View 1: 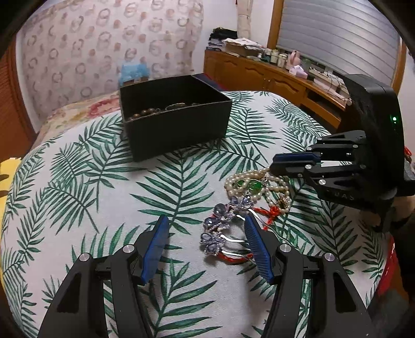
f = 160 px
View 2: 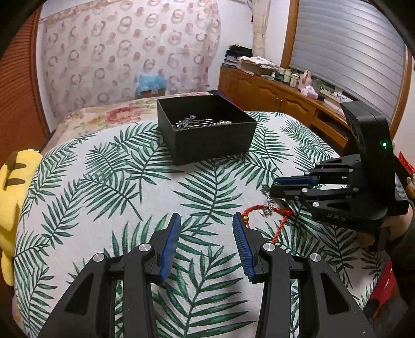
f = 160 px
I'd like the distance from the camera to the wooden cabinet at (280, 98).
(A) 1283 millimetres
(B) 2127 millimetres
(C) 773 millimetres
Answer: A
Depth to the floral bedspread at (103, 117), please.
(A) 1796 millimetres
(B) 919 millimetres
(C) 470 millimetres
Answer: B
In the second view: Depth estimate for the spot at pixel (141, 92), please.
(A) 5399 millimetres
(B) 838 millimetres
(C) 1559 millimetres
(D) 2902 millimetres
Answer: C
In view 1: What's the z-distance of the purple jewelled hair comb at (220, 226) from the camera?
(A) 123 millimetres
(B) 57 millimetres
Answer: A
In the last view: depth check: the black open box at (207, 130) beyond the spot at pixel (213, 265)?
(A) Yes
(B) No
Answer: A
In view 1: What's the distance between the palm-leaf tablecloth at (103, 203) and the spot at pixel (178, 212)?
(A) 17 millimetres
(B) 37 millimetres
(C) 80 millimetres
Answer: C
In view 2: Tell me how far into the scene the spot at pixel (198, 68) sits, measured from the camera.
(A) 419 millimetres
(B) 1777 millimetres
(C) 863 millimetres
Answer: B
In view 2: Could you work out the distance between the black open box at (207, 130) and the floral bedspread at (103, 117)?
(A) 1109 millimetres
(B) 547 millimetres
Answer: A
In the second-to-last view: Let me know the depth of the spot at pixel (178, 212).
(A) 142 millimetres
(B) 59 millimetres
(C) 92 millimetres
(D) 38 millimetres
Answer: A
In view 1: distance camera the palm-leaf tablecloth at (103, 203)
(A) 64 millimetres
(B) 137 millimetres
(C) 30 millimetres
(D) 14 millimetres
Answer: B
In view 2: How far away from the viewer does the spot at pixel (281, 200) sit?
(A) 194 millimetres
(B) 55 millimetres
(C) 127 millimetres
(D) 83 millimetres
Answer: A
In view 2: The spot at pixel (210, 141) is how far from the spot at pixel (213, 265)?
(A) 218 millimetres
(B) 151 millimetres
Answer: B
